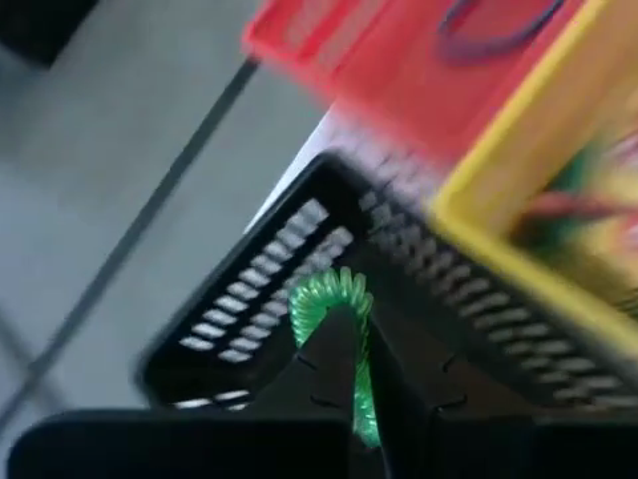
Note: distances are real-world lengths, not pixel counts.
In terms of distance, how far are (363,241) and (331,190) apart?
2.8cm

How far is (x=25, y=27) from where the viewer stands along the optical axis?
2.041 meters

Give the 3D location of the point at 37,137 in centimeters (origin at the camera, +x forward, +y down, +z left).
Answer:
(202.9, -48.0, 132.6)

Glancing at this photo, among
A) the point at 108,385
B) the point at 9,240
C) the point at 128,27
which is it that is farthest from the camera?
the point at 128,27

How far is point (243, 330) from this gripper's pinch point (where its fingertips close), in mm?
85

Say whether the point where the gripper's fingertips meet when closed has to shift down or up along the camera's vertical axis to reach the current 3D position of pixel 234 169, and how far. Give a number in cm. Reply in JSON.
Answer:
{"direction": "up", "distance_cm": 26.1}

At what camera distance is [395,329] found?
3.45 inches

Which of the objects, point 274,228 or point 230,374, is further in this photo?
point 230,374

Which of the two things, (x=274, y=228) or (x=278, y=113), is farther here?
(x=278, y=113)

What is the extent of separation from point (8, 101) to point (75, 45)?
46.5 centimetres

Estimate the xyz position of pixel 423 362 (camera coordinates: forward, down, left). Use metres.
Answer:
(0.072, 0.021, -0.018)

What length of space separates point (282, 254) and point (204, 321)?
0.041 m

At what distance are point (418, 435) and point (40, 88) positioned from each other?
2.632 m

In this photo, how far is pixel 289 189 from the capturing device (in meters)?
0.160

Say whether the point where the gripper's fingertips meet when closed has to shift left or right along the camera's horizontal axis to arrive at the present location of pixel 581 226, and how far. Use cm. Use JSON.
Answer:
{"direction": "right", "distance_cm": 7.5}

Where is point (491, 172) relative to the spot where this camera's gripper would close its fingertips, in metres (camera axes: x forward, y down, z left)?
(0.025, -0.041, -0.043)

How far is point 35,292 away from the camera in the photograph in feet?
5.555

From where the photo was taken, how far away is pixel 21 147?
205.3 centimetres

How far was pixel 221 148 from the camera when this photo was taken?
5.068 ft

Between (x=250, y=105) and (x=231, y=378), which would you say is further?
(x=250, y=105)

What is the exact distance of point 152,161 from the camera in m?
1.671

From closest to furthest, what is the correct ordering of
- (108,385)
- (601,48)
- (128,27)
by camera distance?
(601,48) → (108,385) → (128,27)

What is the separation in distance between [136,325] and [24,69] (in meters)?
1.716

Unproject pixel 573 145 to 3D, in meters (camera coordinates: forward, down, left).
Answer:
(0.143, -0.032, -0.086)

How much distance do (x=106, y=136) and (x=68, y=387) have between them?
1014 mm

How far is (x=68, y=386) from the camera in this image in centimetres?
146.8

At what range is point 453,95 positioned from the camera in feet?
0.630
